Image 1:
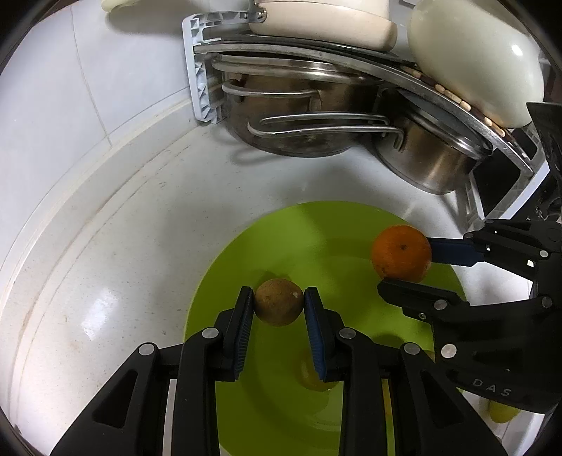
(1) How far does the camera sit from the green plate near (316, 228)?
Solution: Somewhere near 166 mm.
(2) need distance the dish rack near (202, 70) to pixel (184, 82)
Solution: Estimated: 46 mm.
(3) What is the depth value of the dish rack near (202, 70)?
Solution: Maybe 192 mm.
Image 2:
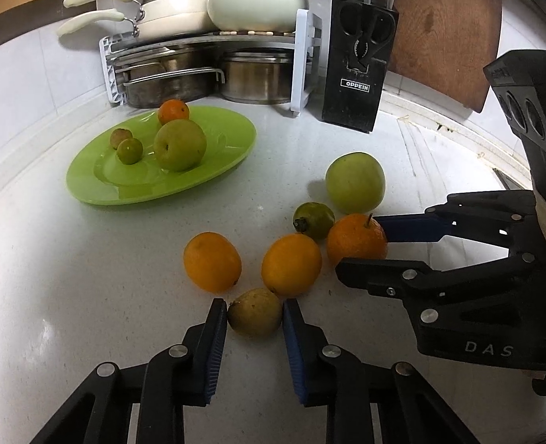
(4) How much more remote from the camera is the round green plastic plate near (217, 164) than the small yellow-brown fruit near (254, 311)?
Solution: It's 99 mm farther away.
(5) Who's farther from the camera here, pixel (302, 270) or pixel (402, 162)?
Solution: The farther one is pixel (402, 162).
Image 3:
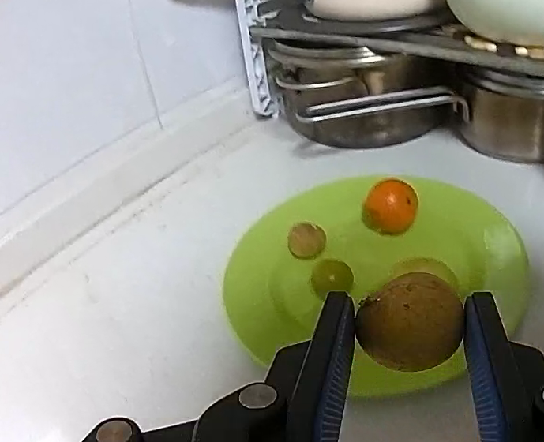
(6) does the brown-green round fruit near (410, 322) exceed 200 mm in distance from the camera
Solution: no
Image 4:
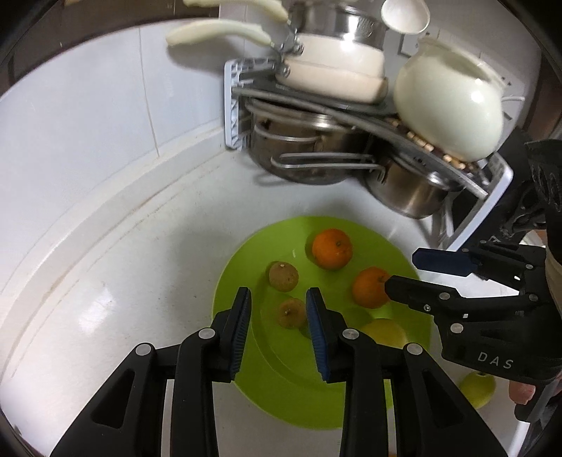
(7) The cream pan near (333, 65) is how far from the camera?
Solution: Maybe 194 mm.
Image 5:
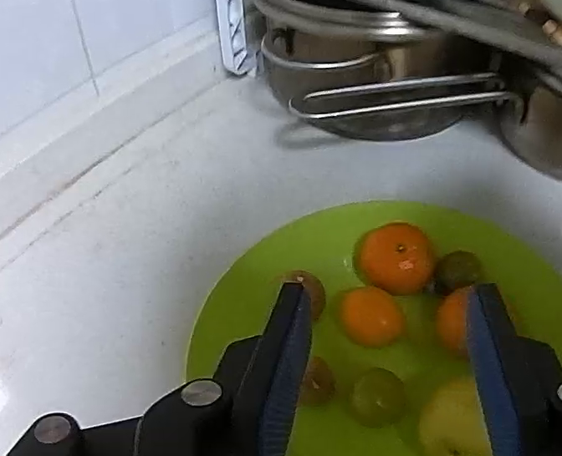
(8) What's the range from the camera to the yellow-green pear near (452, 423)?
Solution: Approximately 201 mm.
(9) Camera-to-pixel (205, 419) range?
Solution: 79 mm, roughly.
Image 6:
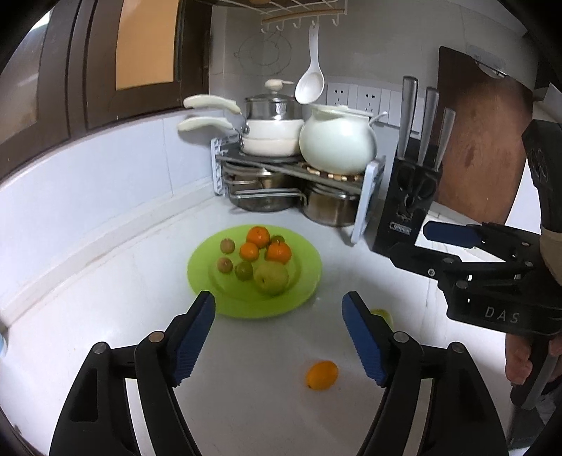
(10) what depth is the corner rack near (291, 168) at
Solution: 420 mm.
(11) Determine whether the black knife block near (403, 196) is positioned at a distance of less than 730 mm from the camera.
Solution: yes
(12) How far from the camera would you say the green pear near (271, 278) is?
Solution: Approximately 289 mm.
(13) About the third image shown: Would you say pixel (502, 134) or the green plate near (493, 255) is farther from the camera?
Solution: That would be pixel (502, 134).
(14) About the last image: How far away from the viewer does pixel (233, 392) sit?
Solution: 191 mm or so.
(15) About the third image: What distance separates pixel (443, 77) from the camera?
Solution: Roughly 463 mm from the viewpoint.
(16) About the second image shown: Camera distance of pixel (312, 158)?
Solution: I'd estimate 258 mm.
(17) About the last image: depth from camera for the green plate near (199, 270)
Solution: I'd say 330 mm.
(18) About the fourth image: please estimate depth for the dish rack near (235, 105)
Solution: Roughly 287 mm from the viewpoint.
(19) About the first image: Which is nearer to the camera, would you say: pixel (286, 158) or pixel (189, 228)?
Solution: Pixel (189, 228), I think.
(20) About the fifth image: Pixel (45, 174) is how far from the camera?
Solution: Maybe 369 mm.
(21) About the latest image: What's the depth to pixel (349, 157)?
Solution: 343 mm from the camera.
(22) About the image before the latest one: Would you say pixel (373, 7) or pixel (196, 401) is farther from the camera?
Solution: Looks like pixel (373, 7).
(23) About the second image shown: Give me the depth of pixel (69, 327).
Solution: The depth is 105 mm.
